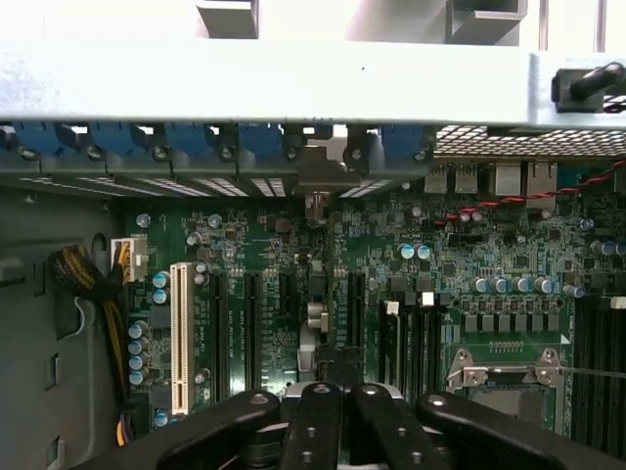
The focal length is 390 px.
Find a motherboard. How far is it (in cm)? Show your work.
Location: (460, 305)
Edge pixels: (128, 303), (575, 312)
Span in the image = sqrt((575 - 128)^2 + (312 - 303)^2) = 447 px
Real span ≈ 27.2 cm
Distance from the camera = focal length * real span / span in the image = 390 * 27.2 / 447 = 23.7 cm
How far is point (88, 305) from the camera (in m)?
0.18
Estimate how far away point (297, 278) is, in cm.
22.8
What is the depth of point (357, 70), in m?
0.08
